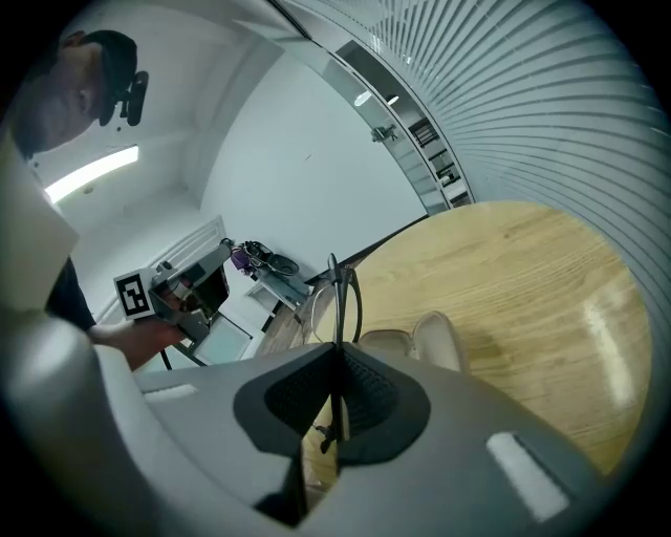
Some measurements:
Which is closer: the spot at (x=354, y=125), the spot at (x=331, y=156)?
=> The spot at (x=354, y=125).
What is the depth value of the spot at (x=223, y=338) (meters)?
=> 2.3 meters.
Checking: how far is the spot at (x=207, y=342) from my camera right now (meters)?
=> 2.1 meters.
